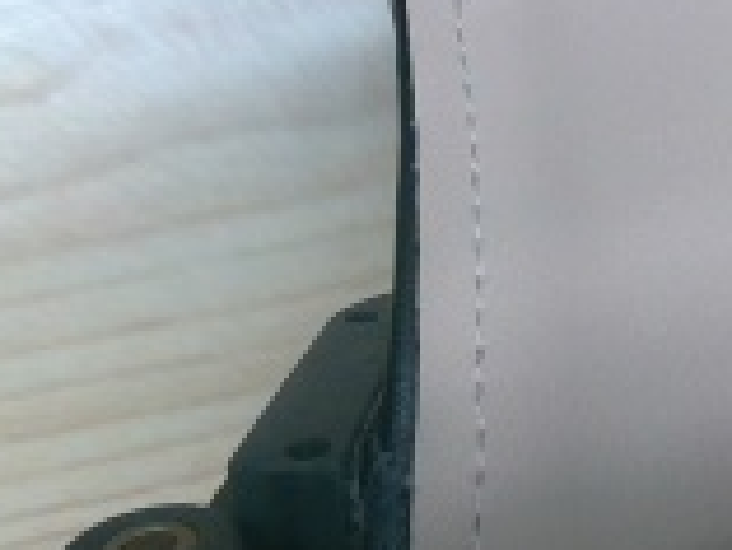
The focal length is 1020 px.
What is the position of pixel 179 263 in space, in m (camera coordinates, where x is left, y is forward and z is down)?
(0.030, 0.183, -0.001)

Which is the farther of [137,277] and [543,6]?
[137,277]

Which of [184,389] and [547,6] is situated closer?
[547,6]

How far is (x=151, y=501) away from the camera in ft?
0.587

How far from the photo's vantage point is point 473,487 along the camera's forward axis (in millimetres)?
79

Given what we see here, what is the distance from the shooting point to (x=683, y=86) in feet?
0.283

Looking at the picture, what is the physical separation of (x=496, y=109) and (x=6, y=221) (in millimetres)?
117

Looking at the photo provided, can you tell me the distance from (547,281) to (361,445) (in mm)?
21

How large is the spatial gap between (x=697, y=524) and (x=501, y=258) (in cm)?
2.8

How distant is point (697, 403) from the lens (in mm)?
77

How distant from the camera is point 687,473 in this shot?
0.075 meters

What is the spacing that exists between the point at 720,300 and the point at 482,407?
0.070 feet

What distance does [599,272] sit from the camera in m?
0.084

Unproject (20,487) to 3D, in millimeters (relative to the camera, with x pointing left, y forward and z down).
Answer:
(55, 181, 35)

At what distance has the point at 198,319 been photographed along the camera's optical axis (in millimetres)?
182

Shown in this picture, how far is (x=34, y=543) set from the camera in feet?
0.589

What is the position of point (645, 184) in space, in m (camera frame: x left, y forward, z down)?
(-0.024, 0.085, -0.008)

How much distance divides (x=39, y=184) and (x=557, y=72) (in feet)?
0.387

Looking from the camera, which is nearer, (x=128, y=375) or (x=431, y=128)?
(x=431, y=128)

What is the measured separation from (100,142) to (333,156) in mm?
38

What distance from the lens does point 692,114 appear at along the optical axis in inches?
3.37
